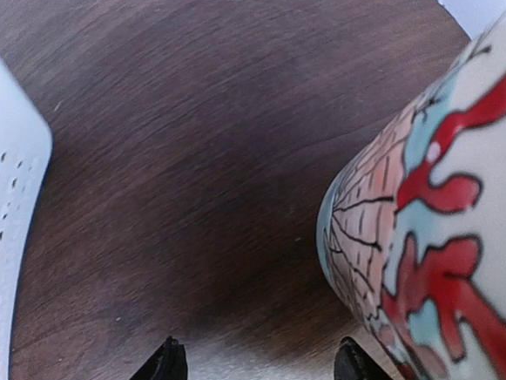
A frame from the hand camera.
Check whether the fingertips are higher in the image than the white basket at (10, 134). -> nope
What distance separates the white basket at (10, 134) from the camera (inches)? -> 3.2
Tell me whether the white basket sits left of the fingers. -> yep
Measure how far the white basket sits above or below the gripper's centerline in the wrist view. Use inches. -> 3.0 up
